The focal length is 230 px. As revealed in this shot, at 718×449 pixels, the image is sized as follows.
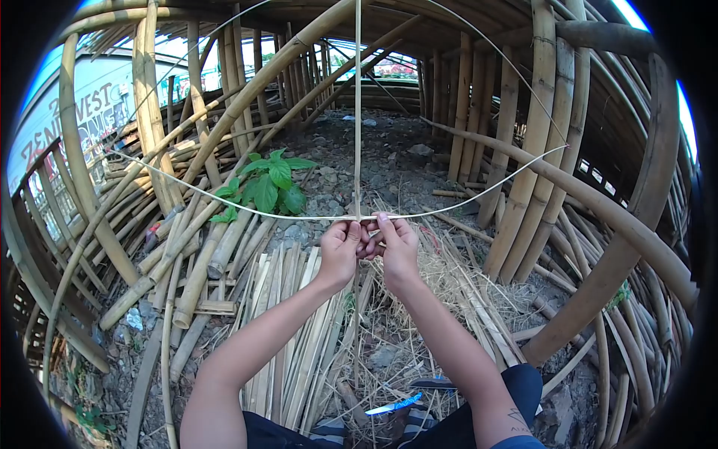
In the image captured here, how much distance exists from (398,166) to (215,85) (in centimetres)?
893.2

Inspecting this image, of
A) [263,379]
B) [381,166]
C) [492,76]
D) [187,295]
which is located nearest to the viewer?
[263,379]

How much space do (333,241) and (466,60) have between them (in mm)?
1551

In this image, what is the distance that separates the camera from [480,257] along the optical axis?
1.030 m

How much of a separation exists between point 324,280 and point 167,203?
1295 millimetres

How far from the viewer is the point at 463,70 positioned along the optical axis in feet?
3.732

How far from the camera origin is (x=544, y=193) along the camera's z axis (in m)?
0.615

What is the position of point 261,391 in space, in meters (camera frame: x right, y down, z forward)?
(-0.286, 0.490, 0.528)

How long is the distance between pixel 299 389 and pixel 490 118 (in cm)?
184.8

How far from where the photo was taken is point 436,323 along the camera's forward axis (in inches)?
12.13

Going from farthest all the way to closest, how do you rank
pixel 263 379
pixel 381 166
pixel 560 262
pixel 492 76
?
1. pixel 381 166
2. pixel 492 76
3. pixel 560 262
4. pixel 263 379

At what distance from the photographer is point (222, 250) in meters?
0.838

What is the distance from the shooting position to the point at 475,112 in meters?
1.273

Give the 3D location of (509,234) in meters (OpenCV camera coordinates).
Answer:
(0.599, 0.019, 0.753)

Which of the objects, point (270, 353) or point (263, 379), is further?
point (263, 379)

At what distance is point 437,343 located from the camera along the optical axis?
0.307 meters

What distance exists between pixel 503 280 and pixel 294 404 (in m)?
0.974

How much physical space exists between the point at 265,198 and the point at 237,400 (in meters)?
1.002

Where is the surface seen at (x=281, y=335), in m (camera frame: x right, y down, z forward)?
(-0.108, 0.154, 0.298)

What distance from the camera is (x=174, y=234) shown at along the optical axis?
840mm

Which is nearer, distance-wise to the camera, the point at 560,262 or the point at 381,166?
the point at 560,262

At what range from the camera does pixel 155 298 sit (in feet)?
2.085

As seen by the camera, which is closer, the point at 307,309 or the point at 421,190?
the point at 307,309
